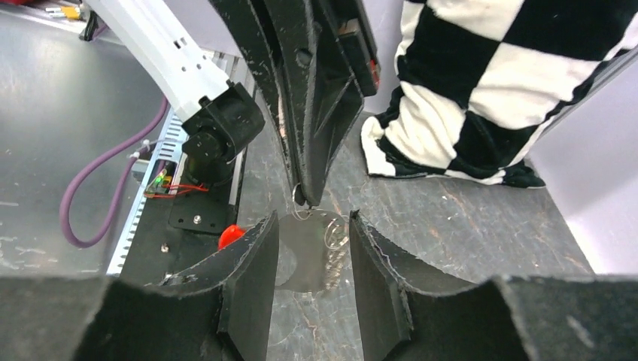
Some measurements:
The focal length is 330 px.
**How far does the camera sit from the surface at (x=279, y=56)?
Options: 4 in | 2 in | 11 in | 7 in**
7 in

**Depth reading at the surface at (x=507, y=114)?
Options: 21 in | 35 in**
21 in

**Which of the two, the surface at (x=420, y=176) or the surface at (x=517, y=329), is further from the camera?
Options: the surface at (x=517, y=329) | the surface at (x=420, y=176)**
the surface at (x=420, y=176)

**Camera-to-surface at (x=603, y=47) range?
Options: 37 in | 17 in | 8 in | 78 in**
17 in

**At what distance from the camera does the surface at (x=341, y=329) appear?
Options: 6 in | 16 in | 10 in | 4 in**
16 in

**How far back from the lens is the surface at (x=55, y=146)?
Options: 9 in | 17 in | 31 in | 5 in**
17 in

